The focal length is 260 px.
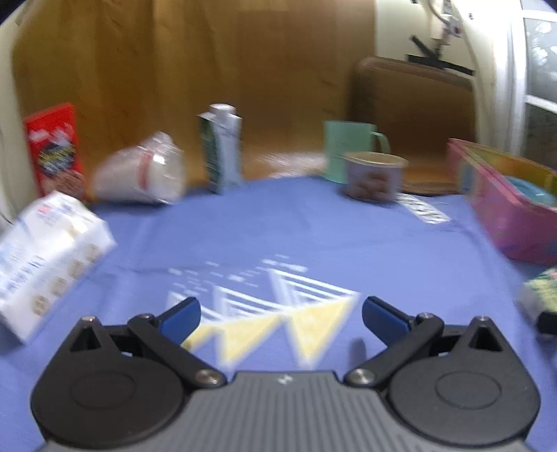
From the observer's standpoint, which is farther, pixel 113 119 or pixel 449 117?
pixel 449 117

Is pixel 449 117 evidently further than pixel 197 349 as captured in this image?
Yes

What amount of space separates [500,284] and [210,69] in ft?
1.595

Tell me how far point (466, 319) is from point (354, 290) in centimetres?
9.0

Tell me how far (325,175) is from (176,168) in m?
0.230

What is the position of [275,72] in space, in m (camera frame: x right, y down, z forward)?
(-0.017, -0.281, 0.375)

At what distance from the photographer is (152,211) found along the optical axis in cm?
30.6

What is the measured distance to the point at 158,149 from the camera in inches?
12.05

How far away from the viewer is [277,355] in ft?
0.455

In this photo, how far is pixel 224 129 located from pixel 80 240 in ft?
0.756

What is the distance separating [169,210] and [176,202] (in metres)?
0.028

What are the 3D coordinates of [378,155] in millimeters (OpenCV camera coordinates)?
(131, -118, 338)

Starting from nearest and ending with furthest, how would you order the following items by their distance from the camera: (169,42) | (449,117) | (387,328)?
(387,328), (169,42), (449,117)

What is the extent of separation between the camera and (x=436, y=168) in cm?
44.3

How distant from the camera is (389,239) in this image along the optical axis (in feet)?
0.778

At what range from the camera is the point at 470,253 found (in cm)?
20.8

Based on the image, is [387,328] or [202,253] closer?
[387,328]

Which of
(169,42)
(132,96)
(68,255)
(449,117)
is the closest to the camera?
(68,255)

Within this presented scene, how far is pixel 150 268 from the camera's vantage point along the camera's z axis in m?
0.205

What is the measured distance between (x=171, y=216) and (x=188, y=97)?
0.741 ft

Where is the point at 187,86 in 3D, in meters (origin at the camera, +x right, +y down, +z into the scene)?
(-0.166, -0.255, 0.358)

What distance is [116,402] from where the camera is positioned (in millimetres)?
41

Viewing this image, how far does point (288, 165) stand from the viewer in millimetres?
447
